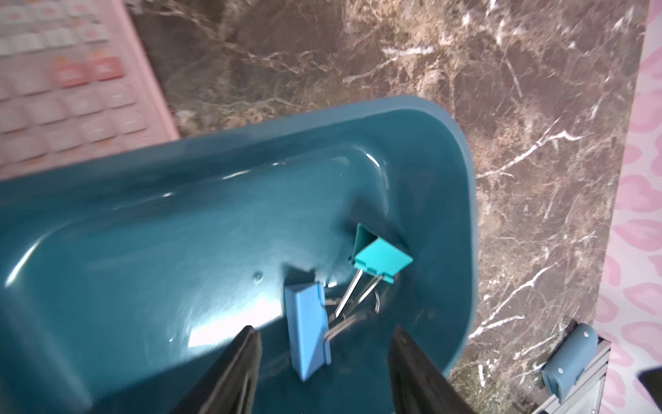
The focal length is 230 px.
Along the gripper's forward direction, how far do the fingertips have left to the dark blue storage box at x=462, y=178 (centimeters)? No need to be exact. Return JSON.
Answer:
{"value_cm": 5}
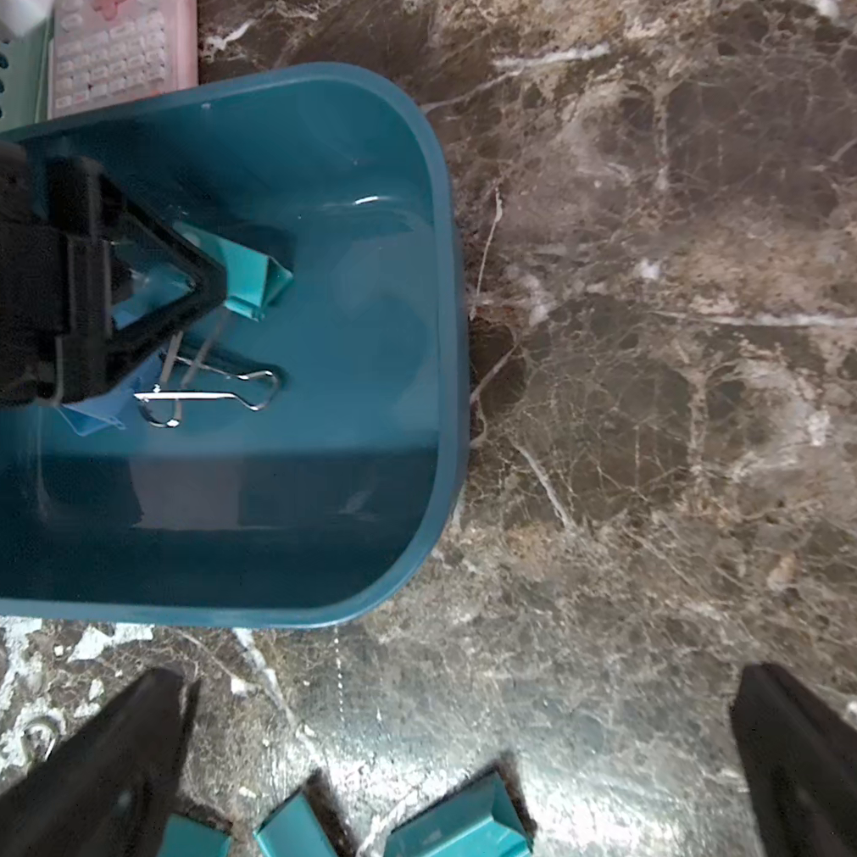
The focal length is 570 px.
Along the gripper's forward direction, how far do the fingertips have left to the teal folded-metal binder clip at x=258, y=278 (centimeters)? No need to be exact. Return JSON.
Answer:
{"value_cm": 17}
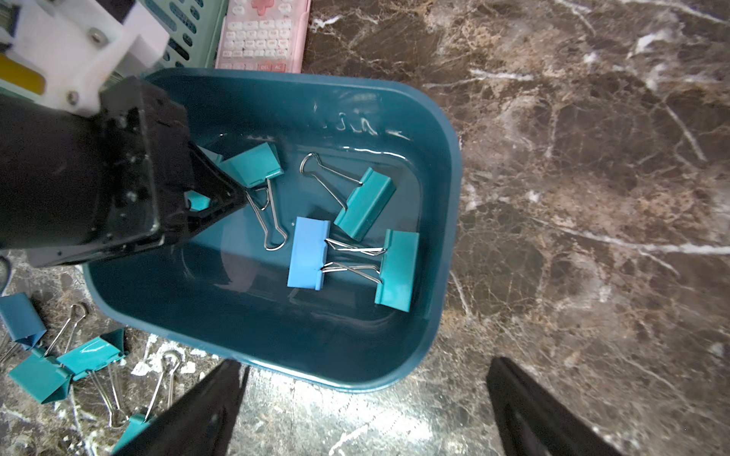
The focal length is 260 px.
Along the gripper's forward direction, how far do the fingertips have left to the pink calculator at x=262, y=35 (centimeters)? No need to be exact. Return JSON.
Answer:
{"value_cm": 21}
